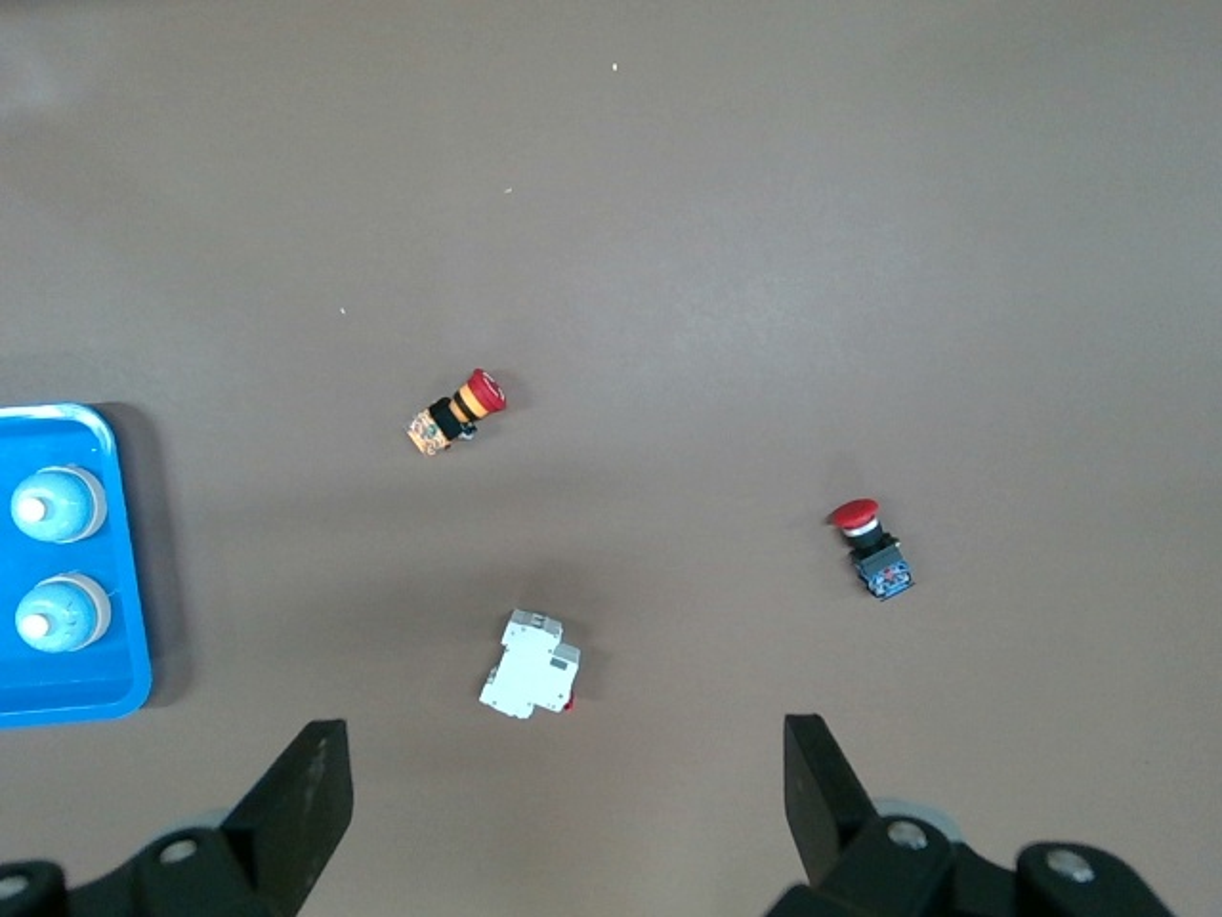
**Find the true width of the white breaker. Give it in millimeters. Digits only.**
63

**The tray is how far from the camera (millimeters)? Digits only.**
633

